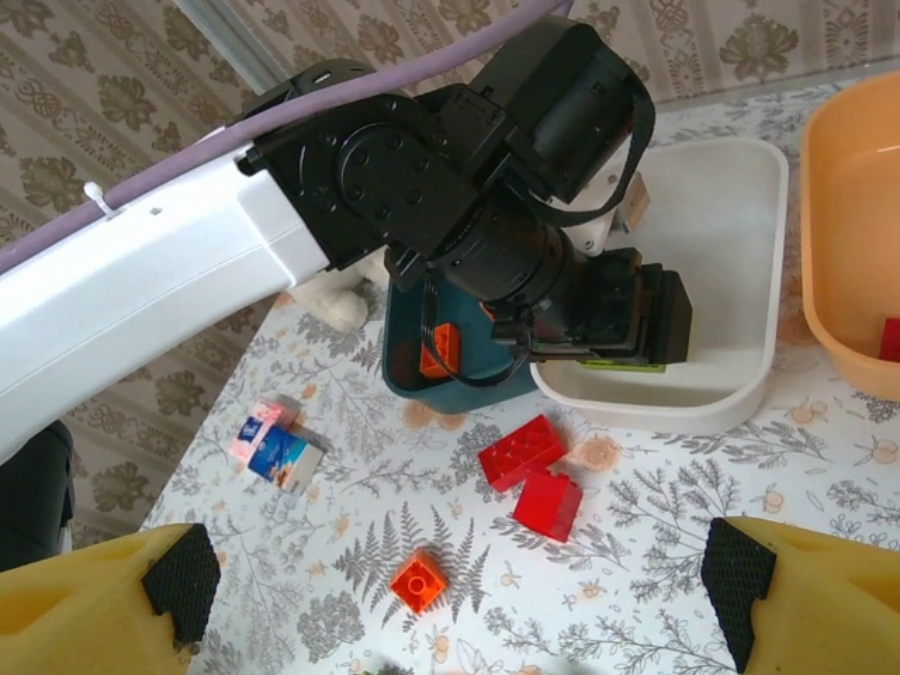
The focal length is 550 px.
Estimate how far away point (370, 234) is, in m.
0.22
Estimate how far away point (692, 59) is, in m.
0.57
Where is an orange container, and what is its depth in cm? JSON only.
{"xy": [851, 137], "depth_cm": 41.4}
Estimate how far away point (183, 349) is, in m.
0.78
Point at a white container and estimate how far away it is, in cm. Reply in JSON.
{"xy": [713, 218], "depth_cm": 47.1}
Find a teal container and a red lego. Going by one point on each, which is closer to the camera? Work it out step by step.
Teal container: pixel (483, 357), depth ≈ 53.0 cm
Red lego: pixel (532, 446), depth ≈ 42.9 cm
Comparison: 42.9 < 53.0
Closer to the camera: red lego
